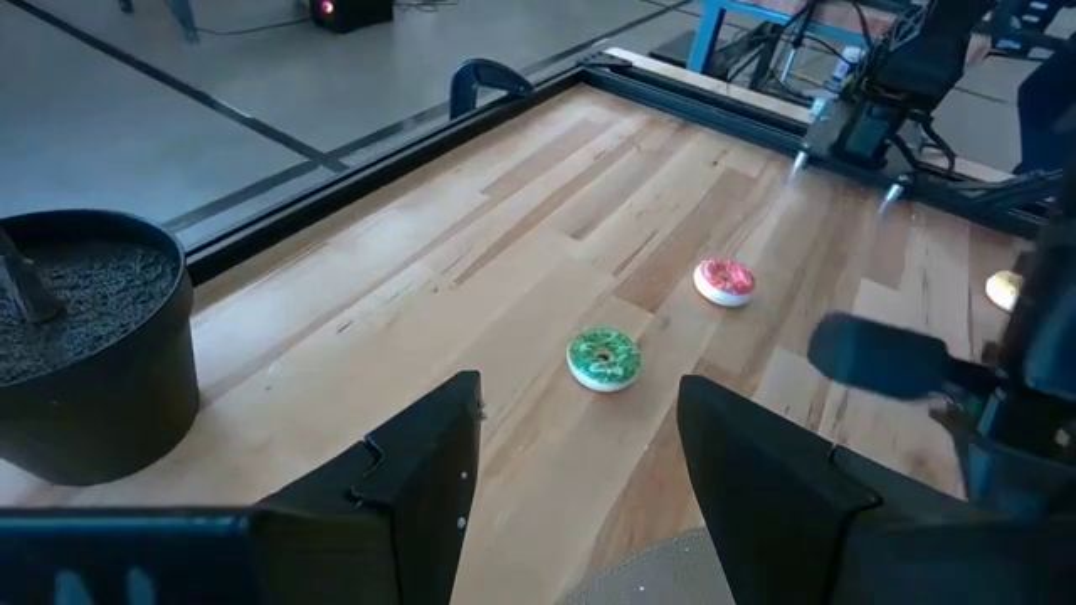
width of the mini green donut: 2 inches
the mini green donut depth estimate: 14 inches
